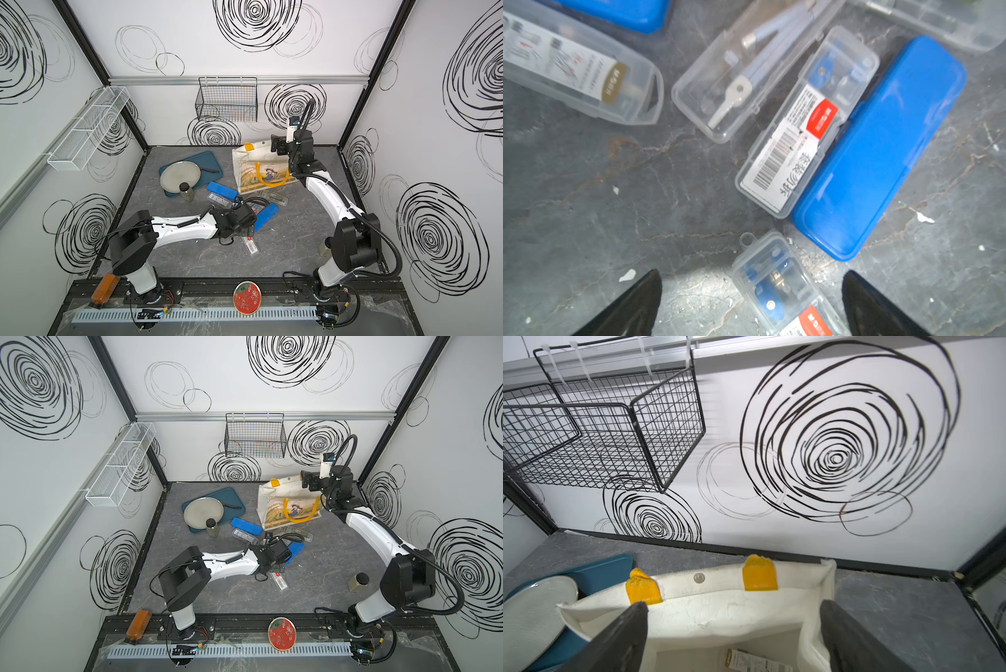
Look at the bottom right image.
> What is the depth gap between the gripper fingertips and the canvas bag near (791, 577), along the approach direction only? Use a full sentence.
For the fingertips to be even with the canvas bag near (791, 577), the arm must advance 9.1 centimetres.
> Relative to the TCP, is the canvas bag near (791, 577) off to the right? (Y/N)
Y
